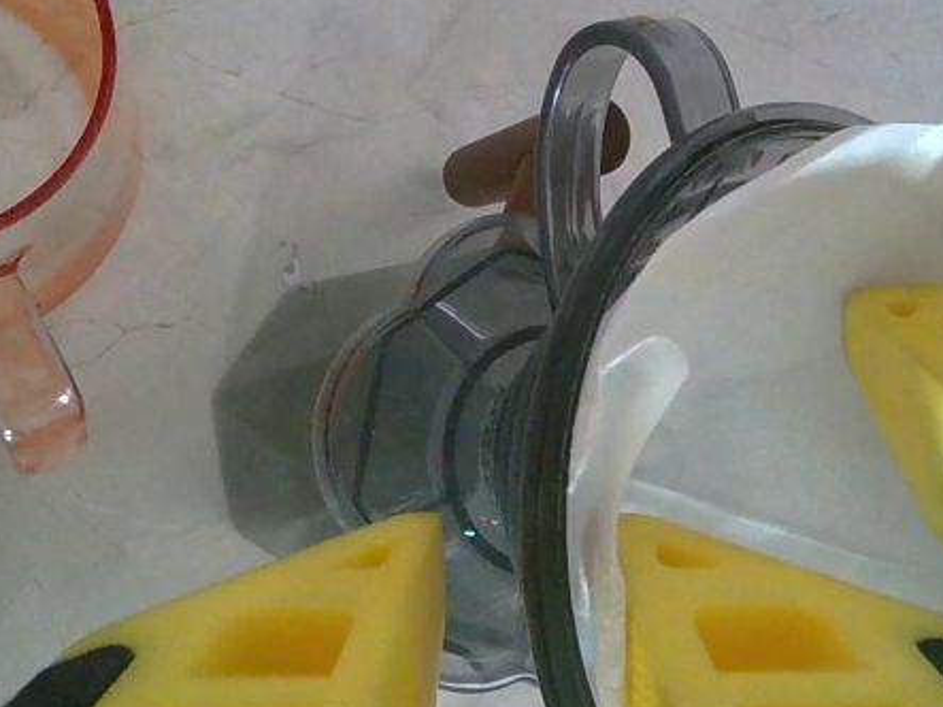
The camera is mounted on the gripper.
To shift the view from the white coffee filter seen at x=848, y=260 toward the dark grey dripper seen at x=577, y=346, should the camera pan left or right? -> left
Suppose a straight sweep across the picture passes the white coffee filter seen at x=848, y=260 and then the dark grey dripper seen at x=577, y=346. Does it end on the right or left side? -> left
